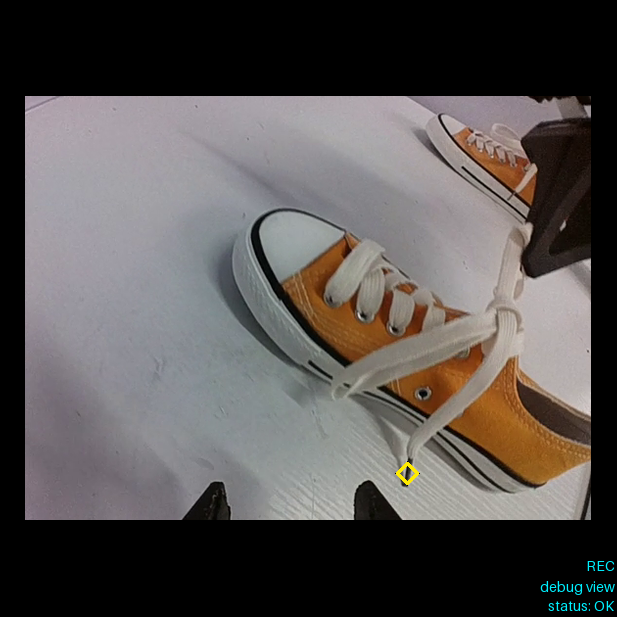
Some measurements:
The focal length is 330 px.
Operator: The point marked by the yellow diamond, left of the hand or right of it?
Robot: Right.
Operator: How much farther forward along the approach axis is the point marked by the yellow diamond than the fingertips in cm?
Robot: Approx. 5.5 centimetres.
